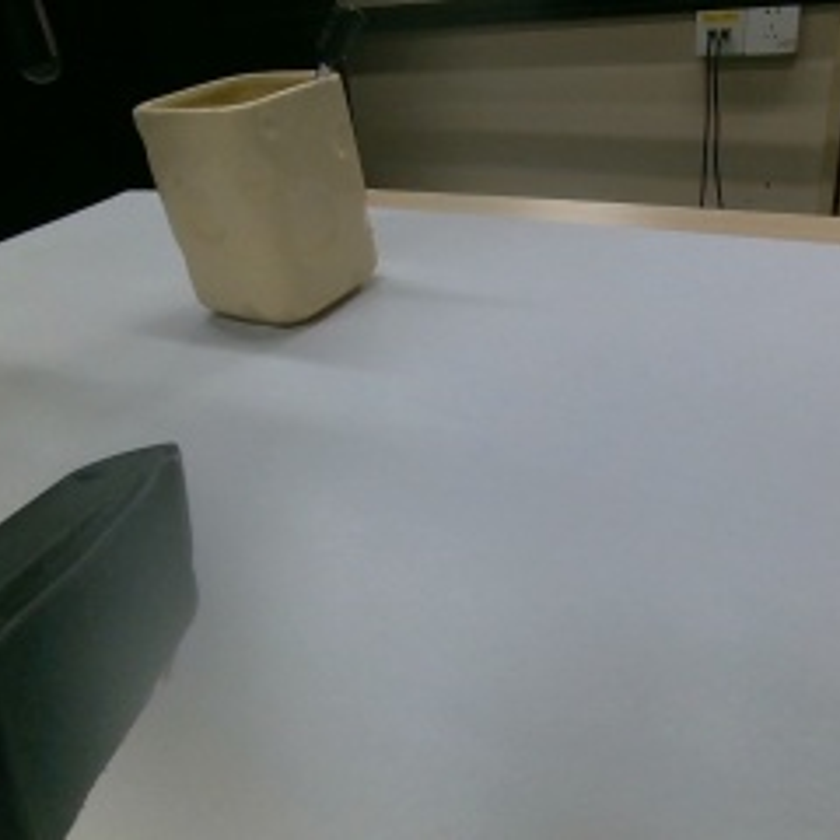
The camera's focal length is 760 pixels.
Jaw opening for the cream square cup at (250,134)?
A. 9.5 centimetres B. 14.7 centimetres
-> A. 9.5 centimetres
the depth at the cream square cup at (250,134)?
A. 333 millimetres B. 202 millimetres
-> A. 333 millimetres
